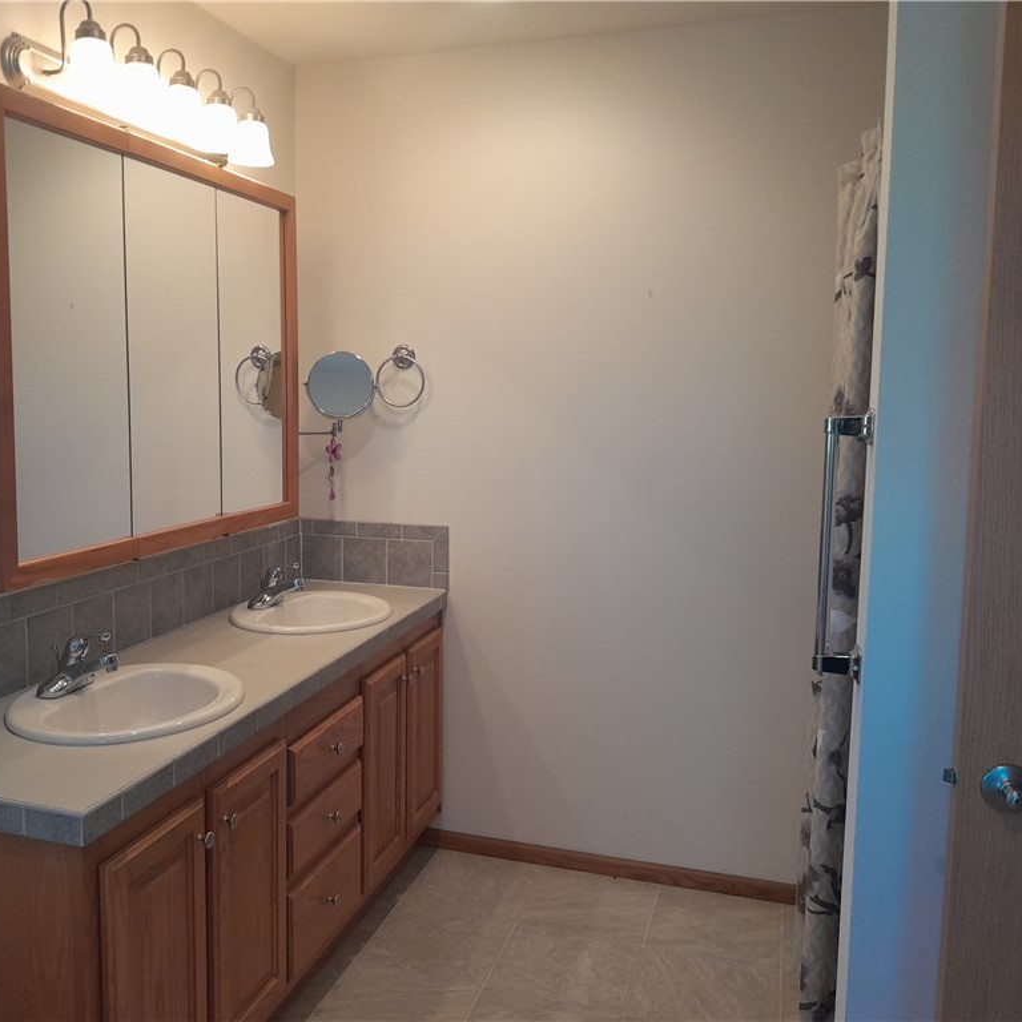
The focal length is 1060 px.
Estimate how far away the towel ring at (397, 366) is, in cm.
320.8
